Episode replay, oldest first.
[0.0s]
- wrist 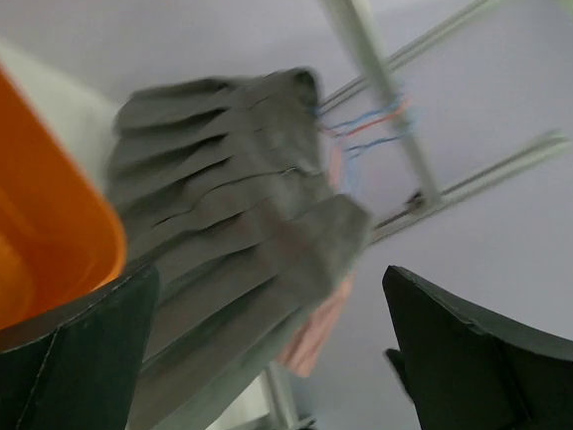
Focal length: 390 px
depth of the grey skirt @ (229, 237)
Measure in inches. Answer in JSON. {"value_in": 19.1}
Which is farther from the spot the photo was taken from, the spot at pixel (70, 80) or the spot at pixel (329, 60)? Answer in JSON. {"value": "spot at pixel (329, 60)"}
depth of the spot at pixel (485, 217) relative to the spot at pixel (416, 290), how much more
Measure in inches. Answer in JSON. {"value_in": 26.7}
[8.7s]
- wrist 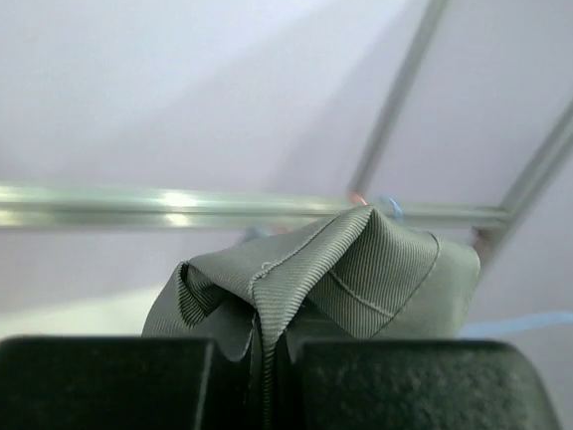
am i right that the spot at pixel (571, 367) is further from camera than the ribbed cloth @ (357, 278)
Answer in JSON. {"value": true}
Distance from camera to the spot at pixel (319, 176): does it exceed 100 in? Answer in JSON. {"value": false}
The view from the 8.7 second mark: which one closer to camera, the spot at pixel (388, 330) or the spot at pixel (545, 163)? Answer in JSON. {"value": "spot at pixel (388, 330)"}
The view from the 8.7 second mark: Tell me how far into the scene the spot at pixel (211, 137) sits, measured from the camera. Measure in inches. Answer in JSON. {"value_in": 31.3}
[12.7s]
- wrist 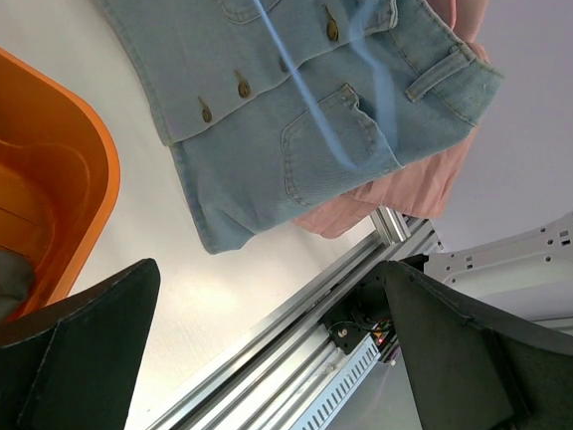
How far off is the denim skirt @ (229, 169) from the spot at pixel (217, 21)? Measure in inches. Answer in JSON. {"value_in": 6.3}
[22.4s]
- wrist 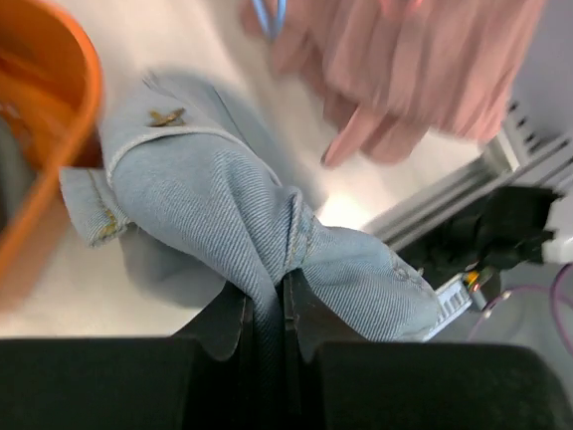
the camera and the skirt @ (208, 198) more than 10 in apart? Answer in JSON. {"value": false}
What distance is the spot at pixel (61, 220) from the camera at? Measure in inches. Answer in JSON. {"value_in": 13.5}
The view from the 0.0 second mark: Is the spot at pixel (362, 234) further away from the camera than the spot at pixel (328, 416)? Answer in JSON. {"value": false}
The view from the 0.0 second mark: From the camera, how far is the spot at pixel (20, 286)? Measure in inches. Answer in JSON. {"value_in": 18.0}
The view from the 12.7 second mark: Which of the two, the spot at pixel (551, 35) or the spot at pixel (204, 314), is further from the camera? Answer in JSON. {"value": "spot at pixel (551, 35)"}
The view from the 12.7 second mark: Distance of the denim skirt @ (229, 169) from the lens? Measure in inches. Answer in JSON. {"value_in": 18.3}
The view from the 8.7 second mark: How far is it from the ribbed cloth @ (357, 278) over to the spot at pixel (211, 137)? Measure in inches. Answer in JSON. {"value_in": 27.8}
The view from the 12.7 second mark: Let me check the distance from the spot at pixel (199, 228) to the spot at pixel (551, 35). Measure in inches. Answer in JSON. {"value_in": 23.0}
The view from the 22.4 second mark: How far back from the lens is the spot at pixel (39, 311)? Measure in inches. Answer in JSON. {"value_in": 14.8}
